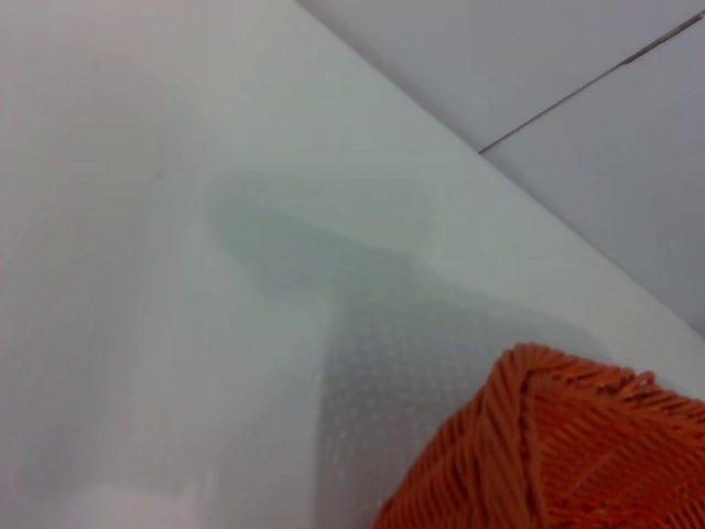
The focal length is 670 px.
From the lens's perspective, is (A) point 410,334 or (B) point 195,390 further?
(A) point 410,334

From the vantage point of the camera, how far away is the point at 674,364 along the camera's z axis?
536mm

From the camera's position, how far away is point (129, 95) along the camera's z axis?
0.827 feet

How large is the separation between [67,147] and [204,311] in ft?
0.234

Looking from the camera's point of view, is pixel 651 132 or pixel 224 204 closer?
pixel 224 204

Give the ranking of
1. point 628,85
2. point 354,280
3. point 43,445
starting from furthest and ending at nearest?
1. point 628,85
2. point 354,280
3. point 43,445

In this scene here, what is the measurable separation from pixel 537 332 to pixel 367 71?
18.2cm

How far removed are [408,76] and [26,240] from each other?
0.259 meters

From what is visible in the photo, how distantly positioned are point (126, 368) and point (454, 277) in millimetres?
199

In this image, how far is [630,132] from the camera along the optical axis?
1.360 ft

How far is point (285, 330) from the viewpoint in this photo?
26.3cm

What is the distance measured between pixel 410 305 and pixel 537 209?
184mm

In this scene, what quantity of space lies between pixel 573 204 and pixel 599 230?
0.038 m

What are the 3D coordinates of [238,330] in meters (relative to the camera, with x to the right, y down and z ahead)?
(-0.039, 0.023, 0.246)

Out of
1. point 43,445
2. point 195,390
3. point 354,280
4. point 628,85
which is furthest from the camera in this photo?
point 628,85

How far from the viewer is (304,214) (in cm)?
29.5

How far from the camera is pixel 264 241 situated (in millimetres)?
272

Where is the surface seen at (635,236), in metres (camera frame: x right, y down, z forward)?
(0.212, -0.023, 0.496)

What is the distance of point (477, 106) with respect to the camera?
41.1 centimetres

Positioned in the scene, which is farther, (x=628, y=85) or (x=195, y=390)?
(x=628, y=85)

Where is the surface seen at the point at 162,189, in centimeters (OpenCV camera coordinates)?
(-6.7, -2.9, 24.6)

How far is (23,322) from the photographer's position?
7.64 inches

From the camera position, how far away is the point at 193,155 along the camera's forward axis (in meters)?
0.262
